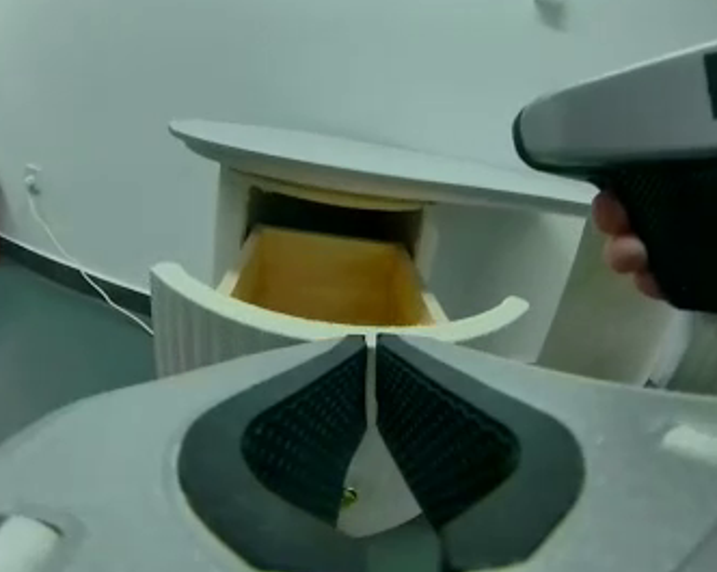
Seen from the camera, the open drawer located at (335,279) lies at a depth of 20 inches.
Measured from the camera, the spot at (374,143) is 34 inches away.
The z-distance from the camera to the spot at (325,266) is 19 inches.
